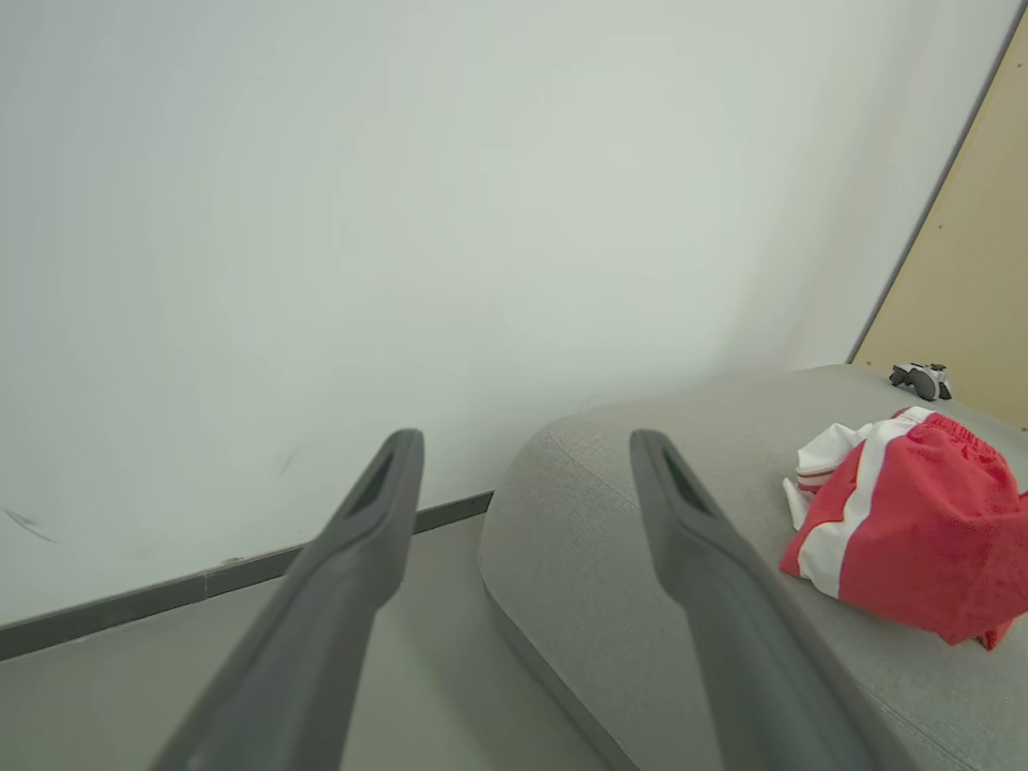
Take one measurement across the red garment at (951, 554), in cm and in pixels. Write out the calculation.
Actual size ≈ 14.6 cm
Edge pixels: (921, 626), (995, 451)
Size in pixels = sqrt((995 - 921)^2 + (626 - 451)^2) = 190 px
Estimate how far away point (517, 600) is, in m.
0.627
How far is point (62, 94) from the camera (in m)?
0.409
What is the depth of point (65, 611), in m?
0.585
